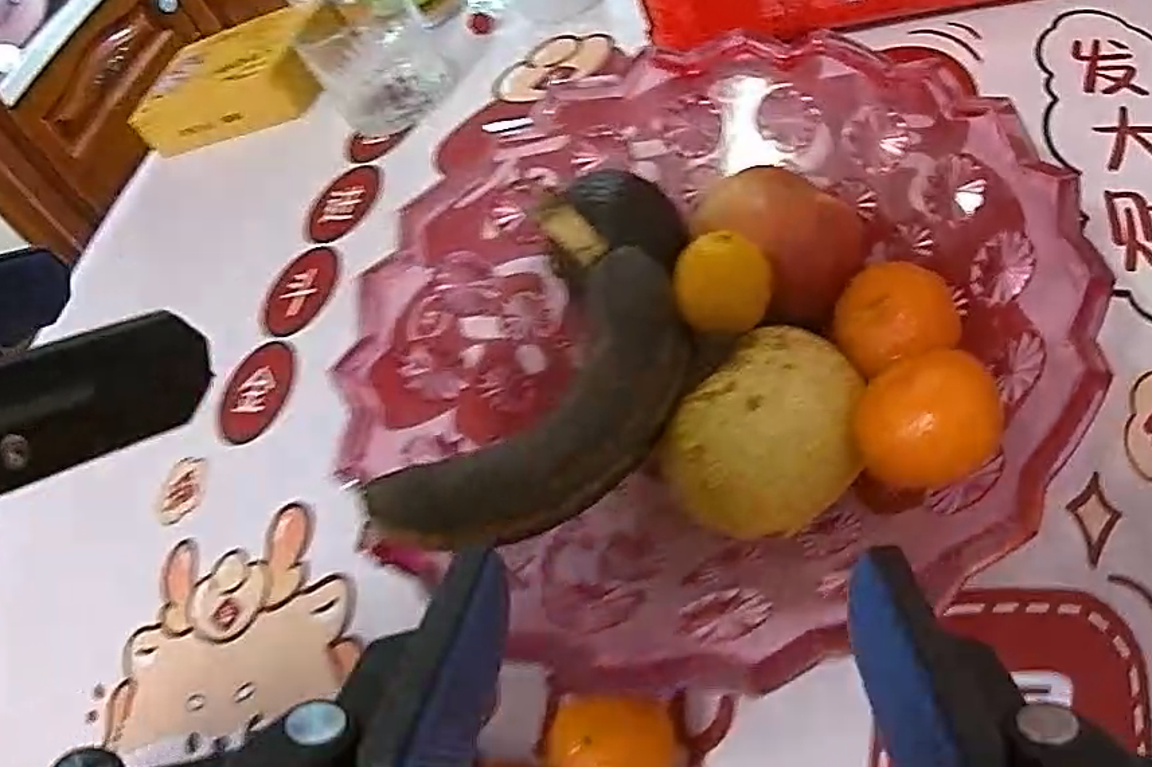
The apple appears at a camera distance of 291 millimeters.
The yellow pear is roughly 69 millimeters across.
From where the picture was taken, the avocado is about 307 millimeters away.
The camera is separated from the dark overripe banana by 248 millimeters.
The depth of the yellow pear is 242 millimeters.
